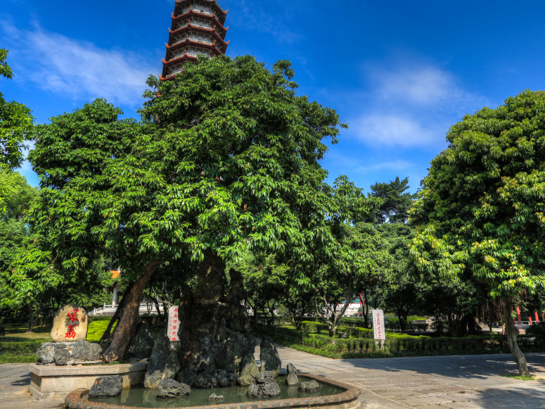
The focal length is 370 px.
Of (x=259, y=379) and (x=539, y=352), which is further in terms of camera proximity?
(x=539, y=352)

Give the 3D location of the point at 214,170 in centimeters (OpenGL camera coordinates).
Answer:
(-144, 85, -928)

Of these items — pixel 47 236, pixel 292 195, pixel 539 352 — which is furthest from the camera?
pixel 539 352

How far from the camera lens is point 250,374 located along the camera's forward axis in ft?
35.4

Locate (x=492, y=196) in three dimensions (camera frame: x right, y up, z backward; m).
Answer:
(7.81, 0.30, -12.61)

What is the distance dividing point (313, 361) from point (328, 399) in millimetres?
10927

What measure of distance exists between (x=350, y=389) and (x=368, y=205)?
5.21 meters

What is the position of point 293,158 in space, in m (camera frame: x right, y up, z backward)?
(0.61, 1.32, -10.34)

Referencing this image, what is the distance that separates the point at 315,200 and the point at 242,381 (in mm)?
5544

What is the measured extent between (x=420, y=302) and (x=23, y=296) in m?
26.4

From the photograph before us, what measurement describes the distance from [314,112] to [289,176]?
402 inches

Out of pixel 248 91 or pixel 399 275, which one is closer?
pixel 248 91

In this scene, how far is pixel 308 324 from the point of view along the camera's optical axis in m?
33.5

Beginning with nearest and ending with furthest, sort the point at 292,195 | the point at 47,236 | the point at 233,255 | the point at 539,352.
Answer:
1. the point at 233,255
2. the point at 292,195
3. the point at 47,236
4. the point at 539,352

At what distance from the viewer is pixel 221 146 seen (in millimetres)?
9430

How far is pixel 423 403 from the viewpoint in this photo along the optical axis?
30.1 feet

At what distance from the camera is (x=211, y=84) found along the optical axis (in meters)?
11.4

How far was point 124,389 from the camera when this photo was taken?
10429mm

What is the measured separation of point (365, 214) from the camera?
11.4 meters

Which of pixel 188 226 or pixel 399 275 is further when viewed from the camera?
pixel 399 275

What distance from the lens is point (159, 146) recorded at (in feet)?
32.3

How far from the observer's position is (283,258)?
11.2 m

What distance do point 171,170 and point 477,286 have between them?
12.1 meters
